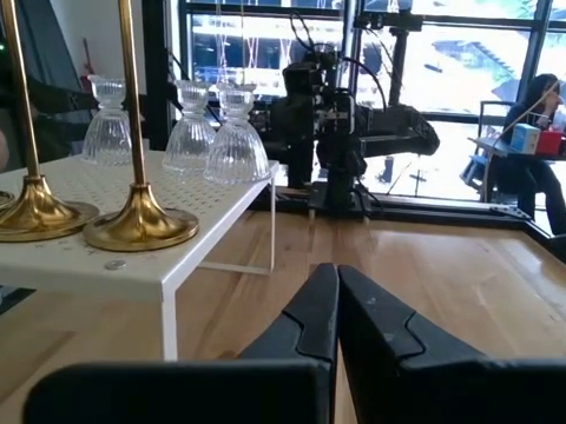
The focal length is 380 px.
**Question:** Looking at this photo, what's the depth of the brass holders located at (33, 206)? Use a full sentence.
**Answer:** The z-distance from the camera to the brass holders located at (33, 206) is 22.9cm.

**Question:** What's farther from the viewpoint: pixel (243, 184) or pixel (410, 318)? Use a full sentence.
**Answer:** As for pixel (243, 184) and pixel (410, 318), the farther away is pixel (243, 184).

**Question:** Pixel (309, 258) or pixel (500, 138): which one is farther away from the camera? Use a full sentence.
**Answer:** Depth comparison of pixel (309, 258) and pixel (500, 138): the farther is pixel (500, 138).

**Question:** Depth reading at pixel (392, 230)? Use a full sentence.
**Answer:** Looking through the camera, pixel (392, 230) is about 69.8cm away.

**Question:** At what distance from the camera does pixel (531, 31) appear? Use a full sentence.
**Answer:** Pixel (531, 31) appears at a camera distance of 292.6cm.

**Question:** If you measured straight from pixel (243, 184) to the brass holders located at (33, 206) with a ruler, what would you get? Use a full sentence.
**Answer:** Measured point to point, pixel (243, 184) and the brass holders located at (33, 206) are 17.5cm apart.

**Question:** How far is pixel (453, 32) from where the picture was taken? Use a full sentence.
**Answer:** Pixel (453, 32) sits 301.1cm from the camera.

